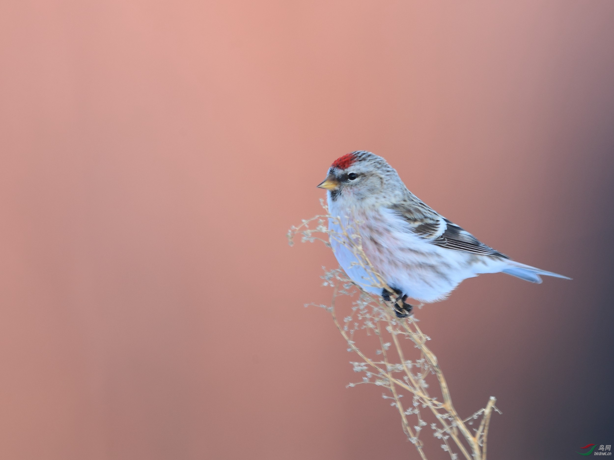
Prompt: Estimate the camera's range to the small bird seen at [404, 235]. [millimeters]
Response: 317 mm

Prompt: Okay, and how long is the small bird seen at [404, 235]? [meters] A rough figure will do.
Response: 0.12 m

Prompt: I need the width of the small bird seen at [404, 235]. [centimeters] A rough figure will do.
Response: 5 cm

